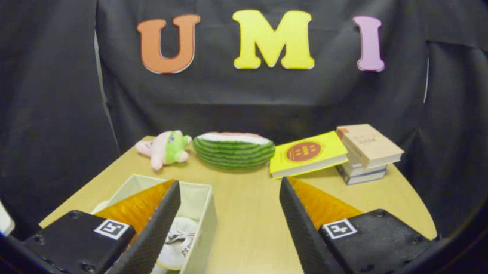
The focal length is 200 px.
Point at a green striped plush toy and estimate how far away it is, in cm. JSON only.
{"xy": [234, 151], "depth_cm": 64.3}
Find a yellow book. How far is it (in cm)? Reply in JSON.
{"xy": [303, 156], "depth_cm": 64.3}
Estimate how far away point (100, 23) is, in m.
0.86
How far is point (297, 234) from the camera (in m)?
0.09
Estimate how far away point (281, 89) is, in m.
0.88
